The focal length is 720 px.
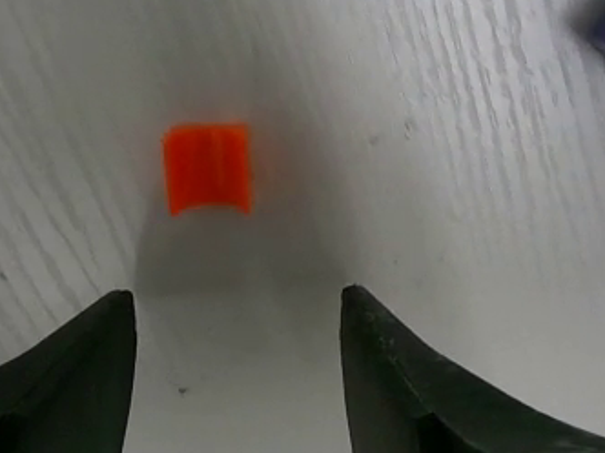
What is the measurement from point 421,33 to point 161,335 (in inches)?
3.40

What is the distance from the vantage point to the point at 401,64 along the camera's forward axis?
0.460 ft

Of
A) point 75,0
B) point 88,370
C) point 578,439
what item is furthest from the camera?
point 75,0

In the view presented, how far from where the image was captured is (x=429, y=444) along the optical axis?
0.07m

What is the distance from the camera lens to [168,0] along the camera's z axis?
5.25 inches

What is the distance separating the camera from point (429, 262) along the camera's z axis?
0.518 ft

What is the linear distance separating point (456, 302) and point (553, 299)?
21 mm

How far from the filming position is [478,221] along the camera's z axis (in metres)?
0.15

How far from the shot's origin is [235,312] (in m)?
0.16

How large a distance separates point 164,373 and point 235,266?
0.109ft

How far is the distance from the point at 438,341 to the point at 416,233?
28 millimetres

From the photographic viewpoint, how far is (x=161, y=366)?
6.56 inches

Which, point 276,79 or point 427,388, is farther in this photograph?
point 276,79

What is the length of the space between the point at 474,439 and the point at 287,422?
0.346 ft

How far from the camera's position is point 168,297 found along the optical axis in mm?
159

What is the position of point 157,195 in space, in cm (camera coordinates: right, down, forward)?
(-3.0, -0.6, 14.9)

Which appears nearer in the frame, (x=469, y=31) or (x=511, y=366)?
(x=469, y=31)

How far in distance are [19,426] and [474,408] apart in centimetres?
5.2

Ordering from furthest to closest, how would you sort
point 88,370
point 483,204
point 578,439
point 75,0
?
point 483,204, point 75,0, point 88,370, point 578,439

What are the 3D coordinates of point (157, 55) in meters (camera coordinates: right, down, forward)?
(-0.028, -0.033, 0.137)

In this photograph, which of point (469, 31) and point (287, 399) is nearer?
point (469, 31)

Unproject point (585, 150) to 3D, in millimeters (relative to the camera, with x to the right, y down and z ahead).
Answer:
(57, -16, 149)

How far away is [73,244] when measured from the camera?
0.503ft
